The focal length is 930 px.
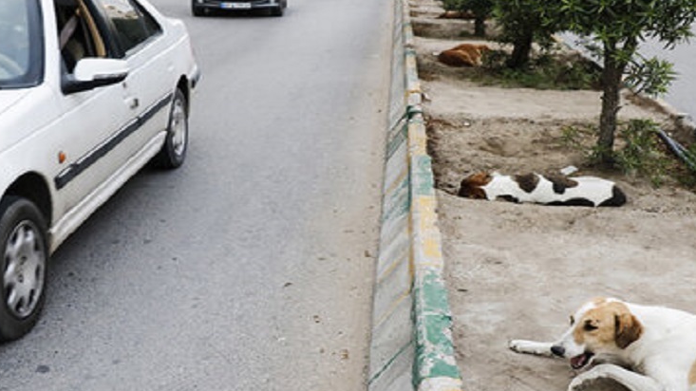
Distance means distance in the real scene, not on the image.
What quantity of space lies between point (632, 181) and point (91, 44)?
14.0 feet

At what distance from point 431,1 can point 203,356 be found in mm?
26144

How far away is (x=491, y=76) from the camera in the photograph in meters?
13.3

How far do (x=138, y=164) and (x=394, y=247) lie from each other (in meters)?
1.87

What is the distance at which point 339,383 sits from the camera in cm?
416

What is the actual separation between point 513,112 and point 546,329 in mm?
6385

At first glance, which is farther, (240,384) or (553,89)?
(553,89)

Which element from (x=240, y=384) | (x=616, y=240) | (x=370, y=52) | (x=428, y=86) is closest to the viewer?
(x=240, y=384)

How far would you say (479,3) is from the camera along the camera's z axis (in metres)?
15.1

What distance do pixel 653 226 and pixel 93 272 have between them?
11.7 ft

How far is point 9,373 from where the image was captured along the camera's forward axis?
4.12m

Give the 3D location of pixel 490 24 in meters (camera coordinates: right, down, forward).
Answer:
(3.36, -4.03, 21.81)

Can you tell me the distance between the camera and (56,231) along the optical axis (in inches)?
187

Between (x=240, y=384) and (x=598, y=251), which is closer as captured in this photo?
(x=240, y=384)

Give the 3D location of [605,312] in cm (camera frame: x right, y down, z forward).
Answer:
(106, 48, 379)

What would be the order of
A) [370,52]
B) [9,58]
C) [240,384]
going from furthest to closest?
1. [370,52]
2. [9,58]
3. [240,384]

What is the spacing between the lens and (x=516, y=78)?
12992 millimetres

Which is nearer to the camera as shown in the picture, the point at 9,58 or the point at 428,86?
the point at 9,58

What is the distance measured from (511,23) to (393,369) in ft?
27.4

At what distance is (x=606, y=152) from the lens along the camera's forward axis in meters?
7.69

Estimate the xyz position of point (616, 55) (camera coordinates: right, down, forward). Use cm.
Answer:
(208, -108, 713)

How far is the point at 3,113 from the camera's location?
172 inches

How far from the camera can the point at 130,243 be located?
5.80 metres
